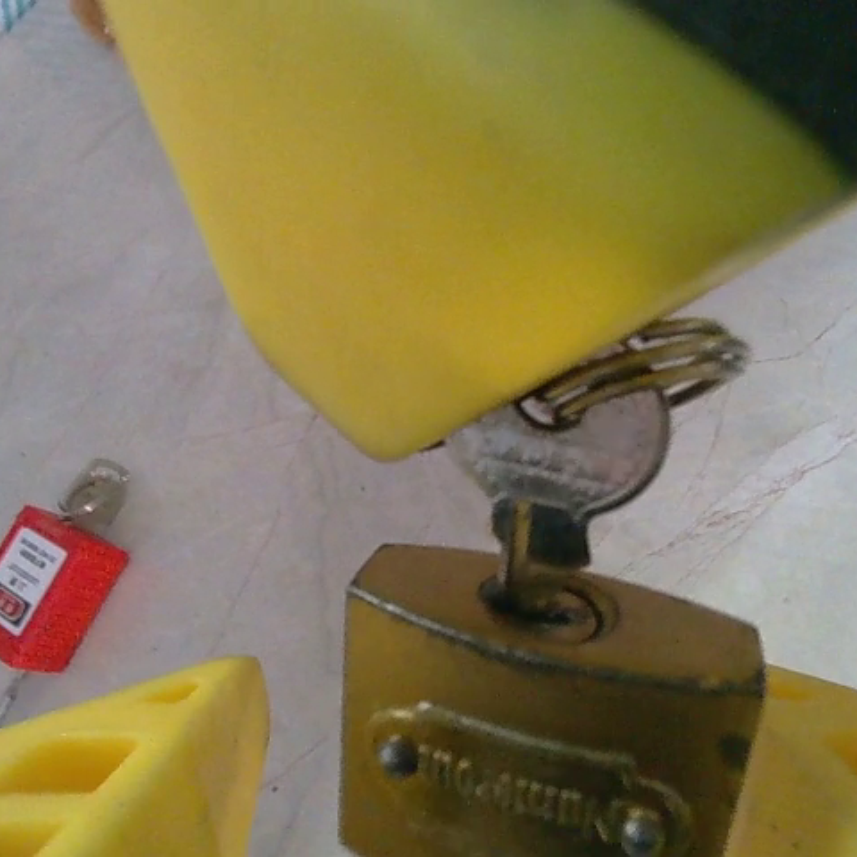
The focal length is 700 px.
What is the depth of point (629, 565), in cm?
19.4
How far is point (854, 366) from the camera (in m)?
0.196
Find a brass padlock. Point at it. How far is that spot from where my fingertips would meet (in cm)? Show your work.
Where the fingertips would meet: pixel (476, 696), depth ≈ 9.3 cm
Brass padlock: pixel (590, 731), depth ≈ 5.7 cm
Forward = object depth - fingertip depth = 5.7 - 9.3 = -3.6 cm
Right of the fingertips ≈ 0.9 cm
Down from the fingertips ≈ -1.0 cm
Total distance = √(forward² + right² + down²) = √((-3.6)² + 0.9² + (-1.0)²) = 3.8 cm
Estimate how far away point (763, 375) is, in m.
0.204
